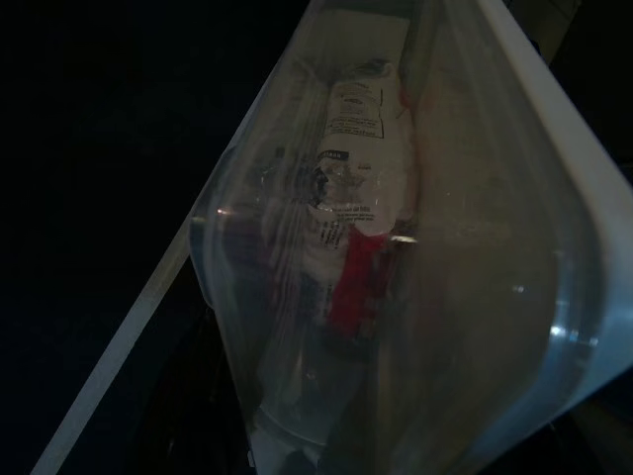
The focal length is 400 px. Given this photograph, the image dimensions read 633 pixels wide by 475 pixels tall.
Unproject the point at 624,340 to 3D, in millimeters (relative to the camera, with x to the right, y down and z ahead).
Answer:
(77, 25, 98)

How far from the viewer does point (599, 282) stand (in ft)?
0.32

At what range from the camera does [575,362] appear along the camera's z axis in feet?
0.34

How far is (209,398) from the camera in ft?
0.23

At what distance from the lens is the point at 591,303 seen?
99 mm

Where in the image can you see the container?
[475, 248]

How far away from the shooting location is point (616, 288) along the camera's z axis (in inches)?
3.80

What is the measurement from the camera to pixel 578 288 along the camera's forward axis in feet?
0.33

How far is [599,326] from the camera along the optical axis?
0.10m

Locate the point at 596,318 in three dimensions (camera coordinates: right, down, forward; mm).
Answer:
(69, 20, 98)

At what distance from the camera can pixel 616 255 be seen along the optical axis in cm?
9.8
